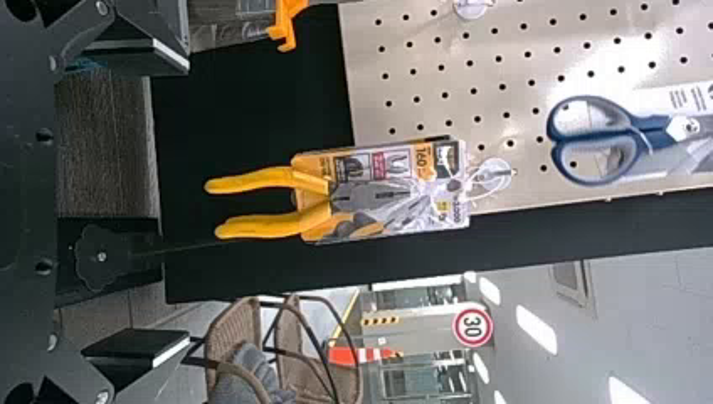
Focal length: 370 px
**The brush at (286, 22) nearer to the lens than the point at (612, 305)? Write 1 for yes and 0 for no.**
1

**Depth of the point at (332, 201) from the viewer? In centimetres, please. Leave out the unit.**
27.7

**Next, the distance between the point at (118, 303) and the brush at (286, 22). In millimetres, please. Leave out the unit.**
367

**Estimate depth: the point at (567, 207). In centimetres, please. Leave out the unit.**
40.1

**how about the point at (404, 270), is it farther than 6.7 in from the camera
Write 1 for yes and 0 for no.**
1

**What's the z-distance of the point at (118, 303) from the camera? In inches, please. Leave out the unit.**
16.6

